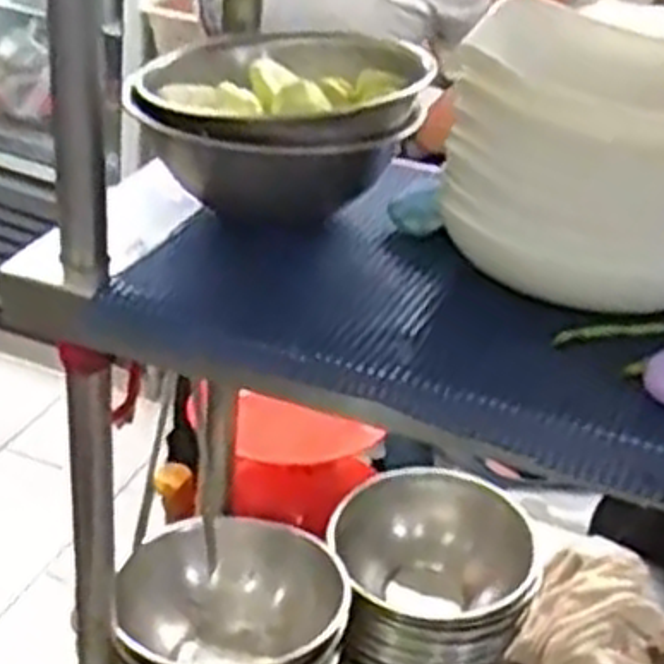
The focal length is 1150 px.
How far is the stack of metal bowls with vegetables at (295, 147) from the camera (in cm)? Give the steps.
Edges: (123, 104), (423, 106)
Real size ≈ 16.4 cm
Size in pixels = sqrt((423 - 123)^2 + (106 - 104)^2) = 300 px
Distance = focal length * real size / size in pixels = 1150 * 16.4 / 300 = 62.9 cm
